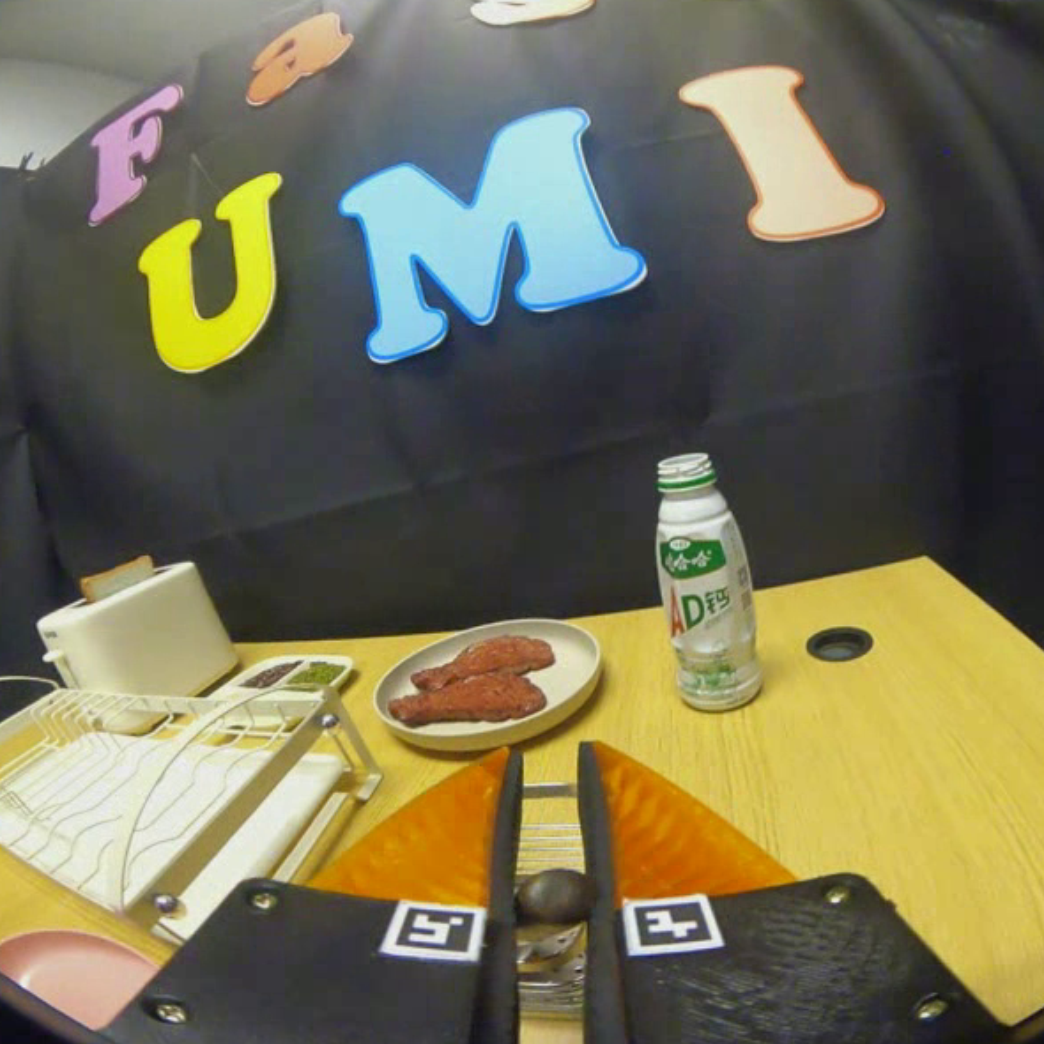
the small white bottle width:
0.057m
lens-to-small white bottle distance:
0.343m
